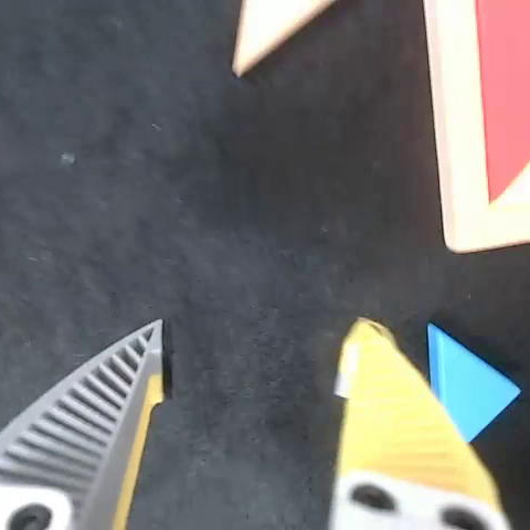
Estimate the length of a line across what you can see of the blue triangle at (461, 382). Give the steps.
Real size ~ 3.1 cm
Opposite edges: (428, 347), (496, 418)
Size in pixels = sqrt((496 - 428)**2 + (418 - 347)**2) = 98 px
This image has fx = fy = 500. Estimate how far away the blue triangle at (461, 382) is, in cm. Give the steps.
Depth = focal length * real size / size in pixels = 500 * 3.1 / 98 = 15.8 cm
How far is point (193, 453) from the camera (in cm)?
18.2
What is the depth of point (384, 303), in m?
0.16
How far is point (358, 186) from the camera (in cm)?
15.1
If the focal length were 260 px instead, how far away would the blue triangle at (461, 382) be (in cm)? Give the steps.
Depth = focal length * real size / size in pixels = 260 * 3.1 / 98 = 8.2 cm
